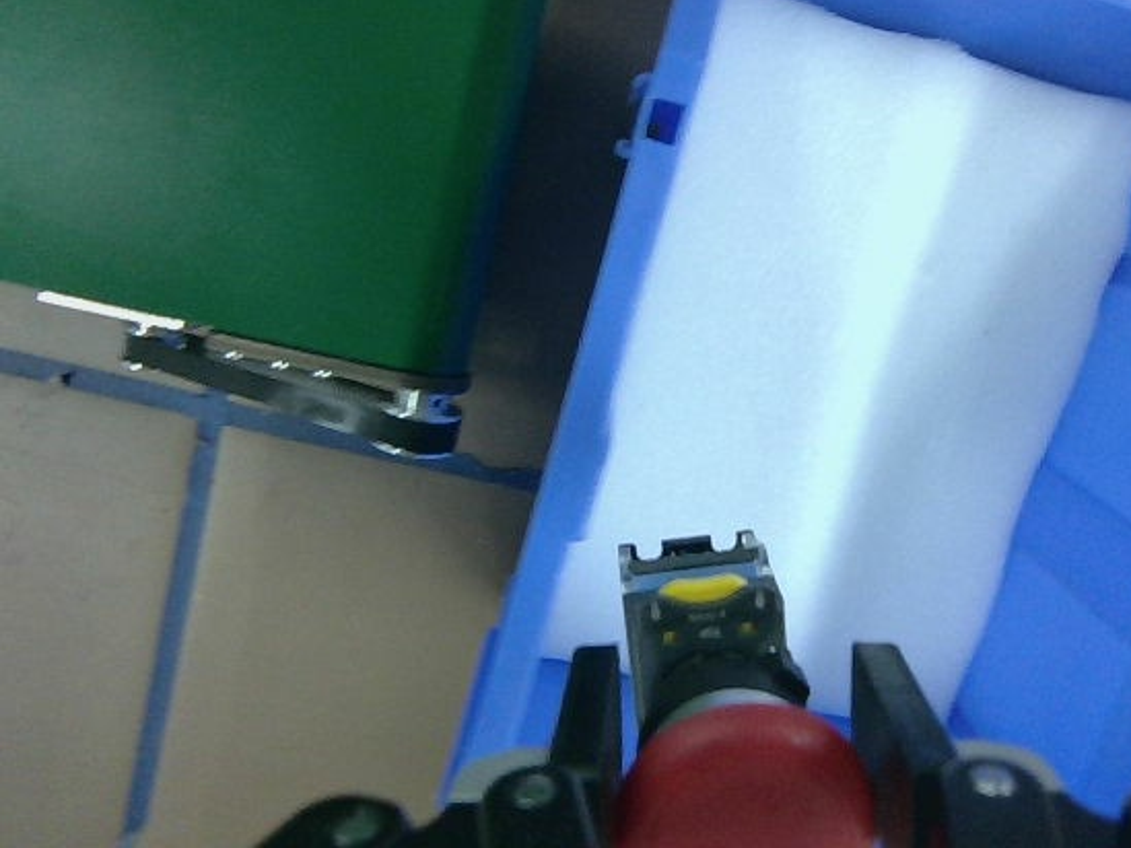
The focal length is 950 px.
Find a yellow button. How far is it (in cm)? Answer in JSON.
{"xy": [689, 589], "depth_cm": 17.3}
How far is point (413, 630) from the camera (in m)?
0.398
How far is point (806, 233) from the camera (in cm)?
34.5
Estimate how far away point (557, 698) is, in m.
0.327
